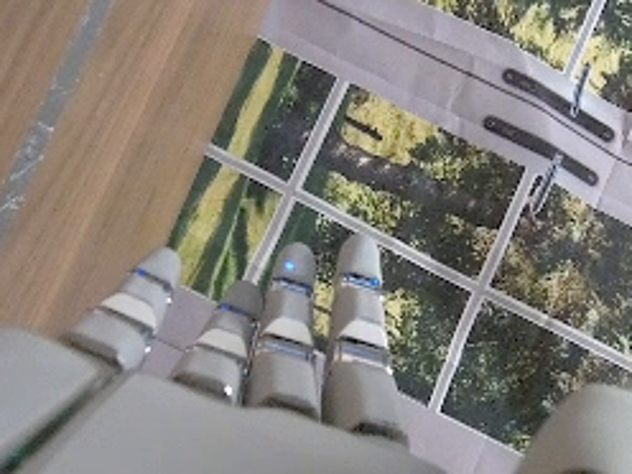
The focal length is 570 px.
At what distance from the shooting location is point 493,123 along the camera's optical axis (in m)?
0.545

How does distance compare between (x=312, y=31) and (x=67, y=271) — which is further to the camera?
(x=312, y=31)

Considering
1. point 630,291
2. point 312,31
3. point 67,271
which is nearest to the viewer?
point 67,271

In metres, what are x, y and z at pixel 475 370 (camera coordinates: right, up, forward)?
(0.154, -0.118, 0.521)

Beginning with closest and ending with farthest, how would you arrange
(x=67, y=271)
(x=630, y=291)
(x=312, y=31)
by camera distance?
(x=67, y=271), (x=630, y=291), (x=312, y=31)

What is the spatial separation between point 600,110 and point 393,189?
0.724 ft

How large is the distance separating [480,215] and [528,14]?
19.7 centimetres

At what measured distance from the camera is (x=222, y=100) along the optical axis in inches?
21.27

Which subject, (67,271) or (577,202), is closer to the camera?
(67,271)

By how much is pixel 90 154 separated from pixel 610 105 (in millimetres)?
478

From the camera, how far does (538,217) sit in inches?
20.77

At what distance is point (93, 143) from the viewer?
1.079 feet

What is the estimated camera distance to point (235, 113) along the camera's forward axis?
0.560 m

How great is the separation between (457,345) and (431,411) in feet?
0.205

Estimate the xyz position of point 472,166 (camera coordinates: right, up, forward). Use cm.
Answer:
(15.5, 6.2, 54.3)

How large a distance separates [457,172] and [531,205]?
0.252 feet

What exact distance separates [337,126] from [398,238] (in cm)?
11.7

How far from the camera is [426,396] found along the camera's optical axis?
51.7 cm

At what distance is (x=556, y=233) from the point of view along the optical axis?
525 millimetres

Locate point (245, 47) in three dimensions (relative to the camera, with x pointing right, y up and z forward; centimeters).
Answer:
(-6.2, 16.3, 55.3)

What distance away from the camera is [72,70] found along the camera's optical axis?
282mm

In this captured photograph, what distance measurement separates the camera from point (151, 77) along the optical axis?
372 millimetres
